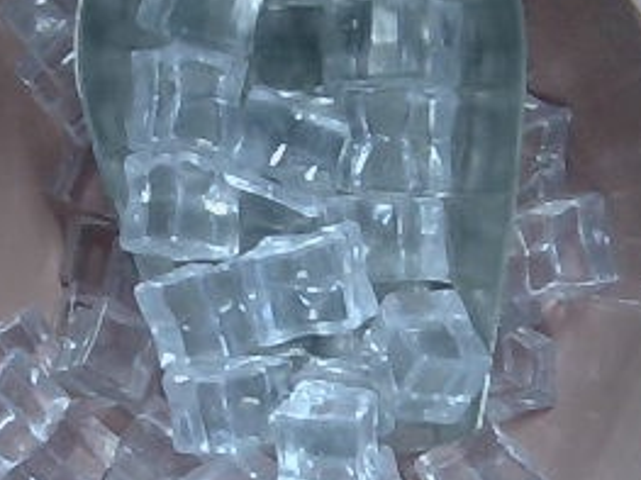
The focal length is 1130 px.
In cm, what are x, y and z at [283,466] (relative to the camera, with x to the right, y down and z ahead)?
(-0.8, 5.2, 25.5)

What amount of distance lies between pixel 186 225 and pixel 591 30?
0.348ft

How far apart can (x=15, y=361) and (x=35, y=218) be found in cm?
6.0

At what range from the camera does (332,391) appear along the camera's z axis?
10.25 inches

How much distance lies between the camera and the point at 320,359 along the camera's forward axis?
26.0 cm

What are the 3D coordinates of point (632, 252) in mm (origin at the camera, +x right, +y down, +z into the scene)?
(77, 3, 291)

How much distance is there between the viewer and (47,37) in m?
0.286

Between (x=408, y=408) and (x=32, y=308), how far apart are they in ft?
0.345

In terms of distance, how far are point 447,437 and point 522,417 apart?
45 millimetres

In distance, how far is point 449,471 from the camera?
27.9 cm

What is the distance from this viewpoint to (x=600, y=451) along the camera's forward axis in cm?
27.8

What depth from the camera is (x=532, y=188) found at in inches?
12.07

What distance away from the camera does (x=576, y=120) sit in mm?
303

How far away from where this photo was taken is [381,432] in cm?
26.7

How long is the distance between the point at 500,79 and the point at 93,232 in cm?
12.3

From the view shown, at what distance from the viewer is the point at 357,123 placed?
26.2cm

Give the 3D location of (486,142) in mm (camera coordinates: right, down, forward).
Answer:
(36, -21, 257)

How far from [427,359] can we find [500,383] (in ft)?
0.177
